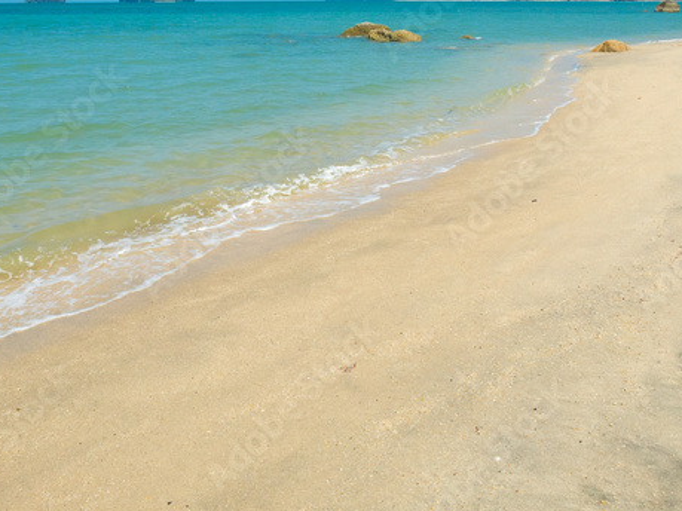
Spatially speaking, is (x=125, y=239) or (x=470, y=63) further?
(x=470, y=63)

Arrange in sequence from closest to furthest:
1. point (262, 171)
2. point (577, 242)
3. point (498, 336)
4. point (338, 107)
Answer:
point (498, 336) < point (577, 242) < point (262, 171) < point (338, 107)

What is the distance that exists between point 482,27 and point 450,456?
59.8 meters

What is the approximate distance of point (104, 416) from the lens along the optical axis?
13.5ft

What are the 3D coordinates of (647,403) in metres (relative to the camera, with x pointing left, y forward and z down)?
(-1.79, 3.60, 0.85)

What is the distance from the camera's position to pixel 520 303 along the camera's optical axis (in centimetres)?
499

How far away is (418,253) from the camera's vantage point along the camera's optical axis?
637 centimetres

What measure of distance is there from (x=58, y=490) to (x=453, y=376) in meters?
2.39

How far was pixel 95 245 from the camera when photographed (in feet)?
24.0

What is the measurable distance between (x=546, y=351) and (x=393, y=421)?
49.6 inches

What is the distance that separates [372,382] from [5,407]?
2.48m

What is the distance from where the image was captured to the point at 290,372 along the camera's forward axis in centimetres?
442

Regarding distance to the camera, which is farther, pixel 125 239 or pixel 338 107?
pixel 338 107

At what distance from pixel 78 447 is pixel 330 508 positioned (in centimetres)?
165

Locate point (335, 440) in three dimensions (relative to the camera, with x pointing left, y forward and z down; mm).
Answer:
(24, 3655, 1047)

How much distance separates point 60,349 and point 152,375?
104 centimetres

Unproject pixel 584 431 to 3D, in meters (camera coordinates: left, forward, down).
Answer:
(-1.35, 3.44, 0.95)

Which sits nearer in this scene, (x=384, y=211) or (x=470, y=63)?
(x=384, y=211)

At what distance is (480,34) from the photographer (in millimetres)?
45987

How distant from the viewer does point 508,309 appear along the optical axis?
16.1 ft

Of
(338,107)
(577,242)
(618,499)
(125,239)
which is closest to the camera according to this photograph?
(618,499)

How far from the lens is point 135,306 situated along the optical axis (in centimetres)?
575

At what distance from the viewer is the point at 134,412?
4132 mm
